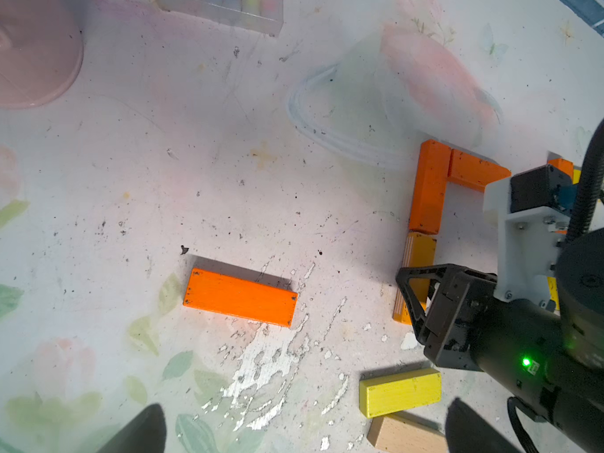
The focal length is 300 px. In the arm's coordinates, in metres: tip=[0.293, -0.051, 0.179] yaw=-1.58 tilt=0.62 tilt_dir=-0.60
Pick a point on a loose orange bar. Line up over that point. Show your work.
Loose orange bar: pixel (240, 297)
Going straight down, the gripper lands at: (234, 312)
Error right in the image ~ 0.005 m
Error up in the image ~ 0.011 m
Image right, in the arm's axes = (cos(yaw), sin(yaw)) = (cos(-1.58), sin(-1.58)) = (-0.009, -1.000)
Image up, in the arm's axes = (-sin(yaw), cos(yaw)) = (1.000, -0.009)
Move = error right * image right + error up * image up = 0.005 * (-0.009, -1.000) + 0.011 * (1.000, -0.009) = (0.011, -0.005) m
Target = tip + move = (0.293, -0.051) + (0.011, -0.005) = (0.304, -0.056) m
Length of the move = sqrt(0.011**2 + (-0.005)**2) = 0.012 m
Lined up to begin with (within 0.02 m)? 0.012 < 0.02, so yes
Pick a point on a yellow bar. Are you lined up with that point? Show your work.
Yellow bar: pixel (399, 392)
Going straight down, the gripper lands at: (234, 312)
Error right in the image ~ 0.159 m
Error up in the image ~ -0.083 m
Image right, in the arm's axes = (cos(yaw), sin(yaw)) = (cos(-1.58), sin(-1.58)) = (-0.009, -1.000)
Image up, in the arm's axes = (-sin(yaw), cos(yaw)) = (1.000, -0.009)
Move = error right * image right + error up * image up = 0.159 * (-0.009, -1.000) + (-0.083) * (1.000, -0.009) = (-0.084, -0.158) m
Target = tip + move = (0.293, -0.051) + (-0.084, -0.158) = (0.209, -0.209) m
Length of the move = sqrt((-0.084)**2 + (-0.158)**2) = 0.179 m
Lined up (within 0.02 m)? 0.179 >= 0.02, so no
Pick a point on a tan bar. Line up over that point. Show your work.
Tan bar: pixel (406, 439)
Going straight down, the gripper lands at: (234, 312)
Error right in the image ~ 0.167 m
Error up in the image ~ -0.127 m
Image right, in the arm's axes = (cos(yaw), sin(yaw)) = (cos(-1.58), sin(-1.58)) = (-0.009, -1.000)
Image up, in the arm's axes = (-sin(yaw), cos(yaw)) = (1.000, -0.009)
Move = error right * image right + error up * image up = 0.167 * (-0.009, -1.000) + (-0.127) * (1.000, -0.009) = (-0.129, -0.166) m
Target = tip + move = (0.293, -0.051) + (-0.129, -0.166) = (0.164, -0.217) m
Length of the move = sqrt((-0.129)**2 + (-0.166)**2) = 0.210 m
Lined up to begin with (within 0.02 m)? 0.210 >= 0.02, so no
